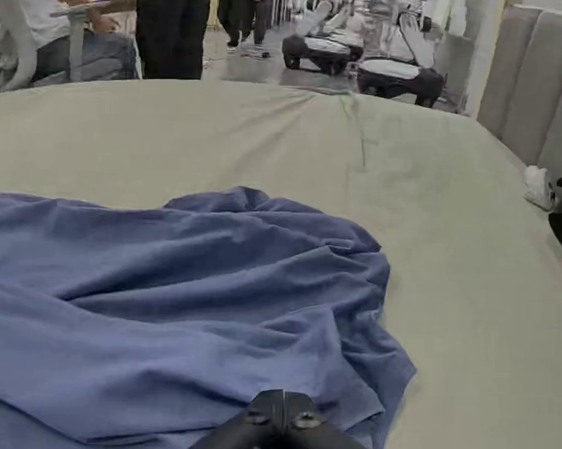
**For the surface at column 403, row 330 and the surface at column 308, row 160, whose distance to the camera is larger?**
the surface at column 308, row 160

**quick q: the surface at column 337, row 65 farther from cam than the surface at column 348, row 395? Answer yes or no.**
yes

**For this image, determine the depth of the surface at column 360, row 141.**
about 56cm

